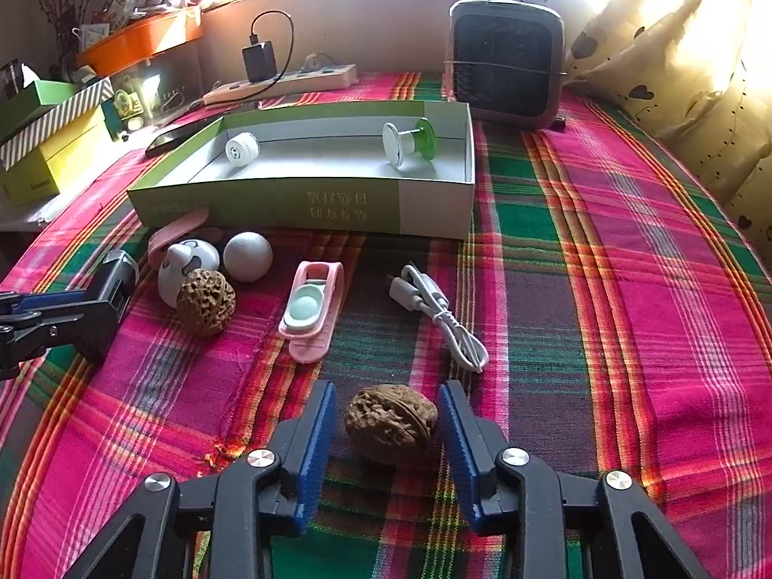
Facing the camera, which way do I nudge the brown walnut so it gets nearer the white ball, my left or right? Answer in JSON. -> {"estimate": "right"}
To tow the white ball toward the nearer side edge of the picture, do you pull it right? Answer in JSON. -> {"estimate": "no"}
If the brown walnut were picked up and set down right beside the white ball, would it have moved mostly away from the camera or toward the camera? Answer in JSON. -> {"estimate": "away from the camera"}
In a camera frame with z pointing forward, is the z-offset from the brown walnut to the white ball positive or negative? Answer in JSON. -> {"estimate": "positive"}
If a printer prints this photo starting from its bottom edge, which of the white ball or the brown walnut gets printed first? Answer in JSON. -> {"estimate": "the brown walnut"}
